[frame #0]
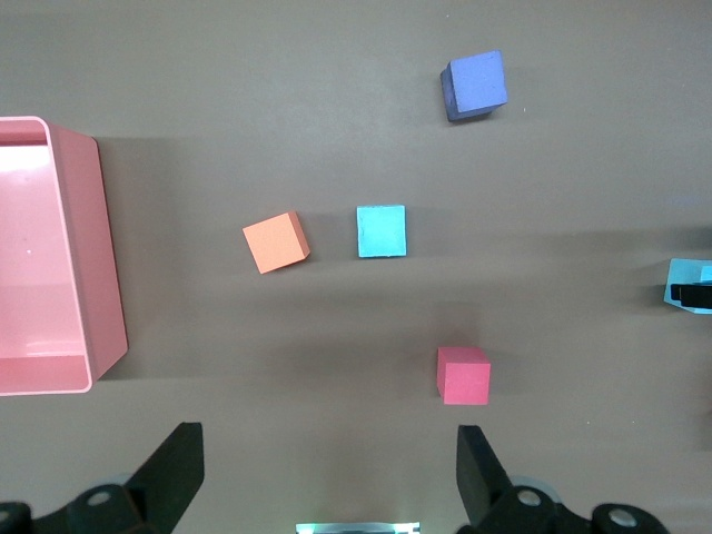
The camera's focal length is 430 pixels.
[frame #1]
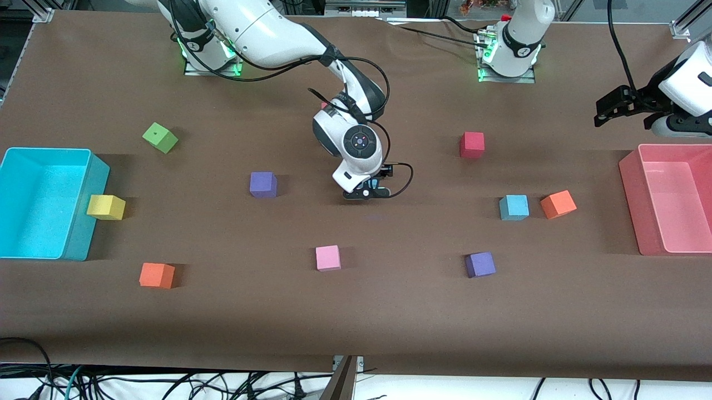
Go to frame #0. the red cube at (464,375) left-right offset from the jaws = Right 5.8 inches.
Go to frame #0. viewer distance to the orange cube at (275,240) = 20.8 inches.
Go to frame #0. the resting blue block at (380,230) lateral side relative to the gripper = Right.
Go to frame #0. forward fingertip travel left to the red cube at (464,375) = 15.3 inches.
